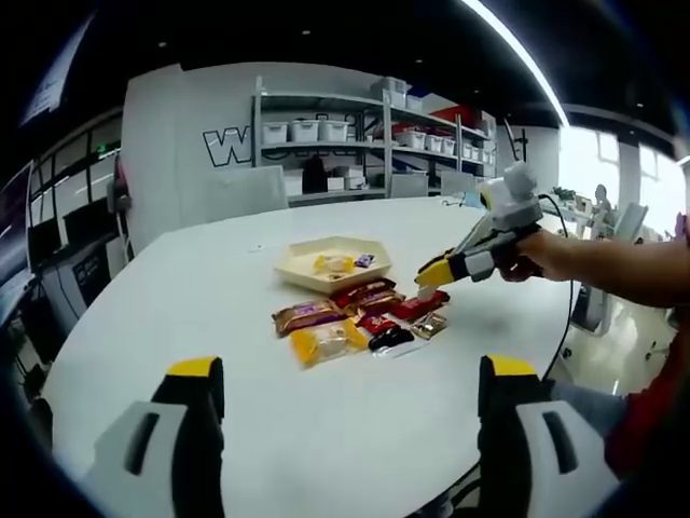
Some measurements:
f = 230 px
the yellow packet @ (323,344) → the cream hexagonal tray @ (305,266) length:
225 mm
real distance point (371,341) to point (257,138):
2154 mm
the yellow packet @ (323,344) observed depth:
223 mm
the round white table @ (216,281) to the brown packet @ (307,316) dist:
245 mm
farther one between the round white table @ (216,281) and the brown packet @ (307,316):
the round white table
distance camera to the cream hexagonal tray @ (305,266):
427 mm
